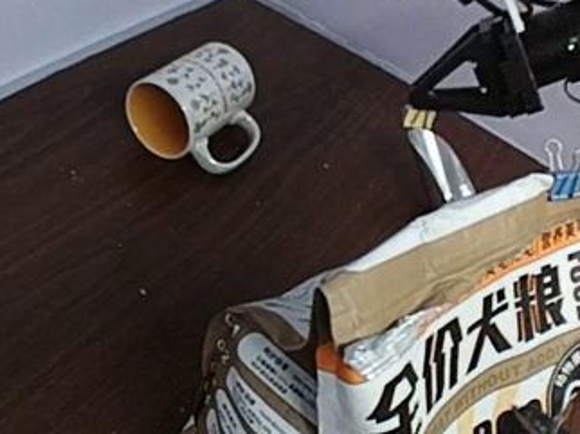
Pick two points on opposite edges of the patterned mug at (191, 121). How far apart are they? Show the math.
Physical size ≈ 13.0 cm
Opposite edges: (147, 145), (255, 88)
Size in pixels = √((255 - 147)² + (145 - 88)²) = 122 px
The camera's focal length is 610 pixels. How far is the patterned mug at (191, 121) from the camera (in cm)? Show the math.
Depth = focal length · physical size / size in pixels = 610 · 13.0 / 122 = 65.0 cm
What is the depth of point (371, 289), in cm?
21.4
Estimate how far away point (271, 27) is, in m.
0.887
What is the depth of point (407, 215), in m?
0.637
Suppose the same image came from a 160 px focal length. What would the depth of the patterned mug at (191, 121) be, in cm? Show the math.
Depth = focal length · physical size / size in pixels = 160 · 13.0 / 122 = 17.0 cm
